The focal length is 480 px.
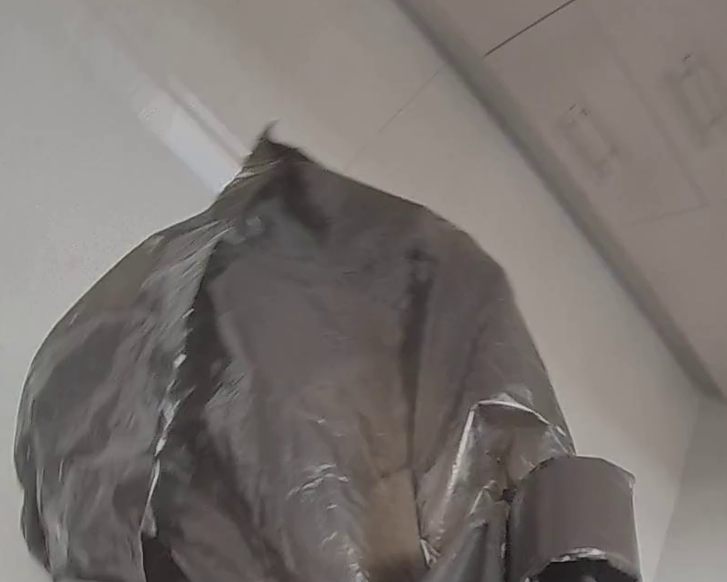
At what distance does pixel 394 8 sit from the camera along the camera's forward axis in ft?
2.74

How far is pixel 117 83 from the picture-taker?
60.3 centimetres

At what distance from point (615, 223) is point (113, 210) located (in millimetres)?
883

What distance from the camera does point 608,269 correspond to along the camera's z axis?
1.06 meters

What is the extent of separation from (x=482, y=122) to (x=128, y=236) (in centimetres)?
67.7

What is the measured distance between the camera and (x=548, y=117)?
2.576ft

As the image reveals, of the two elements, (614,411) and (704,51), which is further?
(614,411)

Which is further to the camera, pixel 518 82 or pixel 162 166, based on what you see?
pixel 518 82

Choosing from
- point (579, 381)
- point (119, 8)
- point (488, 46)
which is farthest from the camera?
point (579, 381)

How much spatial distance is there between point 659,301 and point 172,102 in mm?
1060

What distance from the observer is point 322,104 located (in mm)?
745

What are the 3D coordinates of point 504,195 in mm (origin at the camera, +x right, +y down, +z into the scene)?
(279, -194, 917)

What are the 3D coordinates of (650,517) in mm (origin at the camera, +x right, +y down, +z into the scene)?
(742, 640, 1062)

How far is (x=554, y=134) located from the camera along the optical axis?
2.647 ft

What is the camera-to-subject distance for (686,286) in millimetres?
886

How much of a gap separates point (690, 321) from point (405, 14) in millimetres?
955

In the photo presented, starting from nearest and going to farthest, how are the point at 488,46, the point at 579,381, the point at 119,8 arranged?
the point at 119,8, the point at 488,46, the point at 579,381

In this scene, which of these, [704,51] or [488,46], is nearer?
[704,51]

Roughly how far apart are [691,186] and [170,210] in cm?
83.8

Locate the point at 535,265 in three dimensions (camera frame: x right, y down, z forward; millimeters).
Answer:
(352, -53, 934)

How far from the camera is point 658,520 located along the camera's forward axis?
106.0 centimetres

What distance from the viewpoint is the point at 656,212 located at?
790 mm

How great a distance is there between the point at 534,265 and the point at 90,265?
773 millimetres
